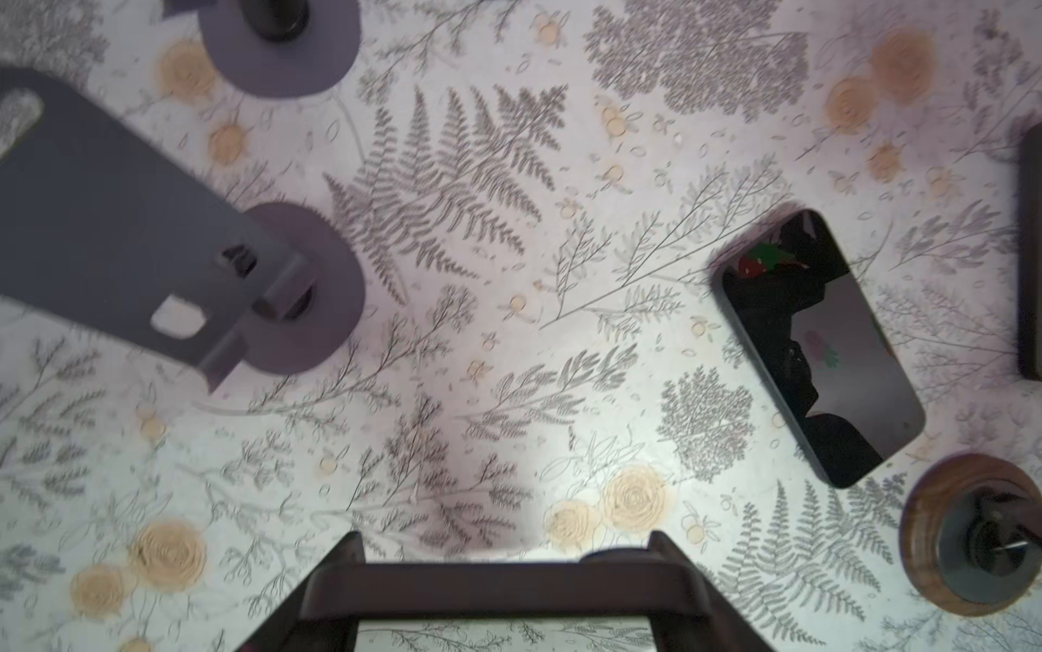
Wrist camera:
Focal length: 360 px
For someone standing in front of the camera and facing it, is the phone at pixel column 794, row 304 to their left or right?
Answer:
left
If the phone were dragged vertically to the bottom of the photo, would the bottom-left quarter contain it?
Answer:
no
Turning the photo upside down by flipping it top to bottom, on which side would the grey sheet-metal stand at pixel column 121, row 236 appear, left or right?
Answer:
left
